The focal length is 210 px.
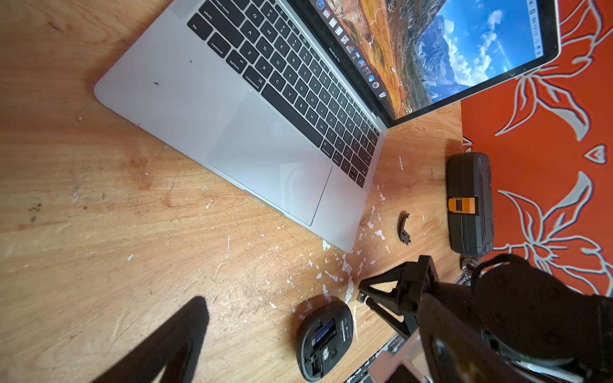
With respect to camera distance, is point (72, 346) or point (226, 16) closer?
point (72, 346)

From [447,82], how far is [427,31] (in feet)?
0.24

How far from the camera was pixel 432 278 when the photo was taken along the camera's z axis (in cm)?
26.2

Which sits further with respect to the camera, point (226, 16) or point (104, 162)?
point (226, 16)

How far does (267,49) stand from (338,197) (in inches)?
7.43

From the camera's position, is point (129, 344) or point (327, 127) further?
point (327, 127)

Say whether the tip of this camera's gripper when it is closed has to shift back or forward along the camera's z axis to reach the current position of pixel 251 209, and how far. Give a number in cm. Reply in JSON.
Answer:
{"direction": "forward", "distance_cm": 13.3}

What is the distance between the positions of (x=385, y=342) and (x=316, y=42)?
1.495 ft

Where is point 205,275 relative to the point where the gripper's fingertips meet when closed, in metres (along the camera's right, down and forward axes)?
(-0.097, 0.027, 0.103)

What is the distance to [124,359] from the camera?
64 mm

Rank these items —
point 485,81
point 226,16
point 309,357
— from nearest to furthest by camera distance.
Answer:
point 226,16 < point 309,357 < point 485,81

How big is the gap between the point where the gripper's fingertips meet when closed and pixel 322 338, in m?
0.19

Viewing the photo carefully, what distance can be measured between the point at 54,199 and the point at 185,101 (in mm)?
108

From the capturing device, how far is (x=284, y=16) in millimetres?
251

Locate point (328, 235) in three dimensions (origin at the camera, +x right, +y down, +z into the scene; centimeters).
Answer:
(2.4, 6.2, 28.3)

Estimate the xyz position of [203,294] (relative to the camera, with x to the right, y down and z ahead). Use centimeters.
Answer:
(-9.8, 9.4, 19.6)

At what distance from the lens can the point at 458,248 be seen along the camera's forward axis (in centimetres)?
54.8

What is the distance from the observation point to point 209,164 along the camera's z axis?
7.66 inches

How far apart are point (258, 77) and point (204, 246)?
0.554 ft

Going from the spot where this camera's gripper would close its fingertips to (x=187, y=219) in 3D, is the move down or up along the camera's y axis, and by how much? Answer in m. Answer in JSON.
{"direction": "up", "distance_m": 0.022}

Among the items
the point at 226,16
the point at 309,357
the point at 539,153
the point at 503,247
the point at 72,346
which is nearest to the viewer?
the point at 72,346

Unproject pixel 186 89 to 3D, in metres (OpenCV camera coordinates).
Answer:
(-0.106, -0.078, 0.185)

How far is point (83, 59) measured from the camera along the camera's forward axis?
0.15 metres

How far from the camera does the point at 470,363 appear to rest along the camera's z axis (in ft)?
0.20

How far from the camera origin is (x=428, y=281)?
0.25 m

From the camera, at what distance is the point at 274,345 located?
24.0cm

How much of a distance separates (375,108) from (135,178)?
326 mm
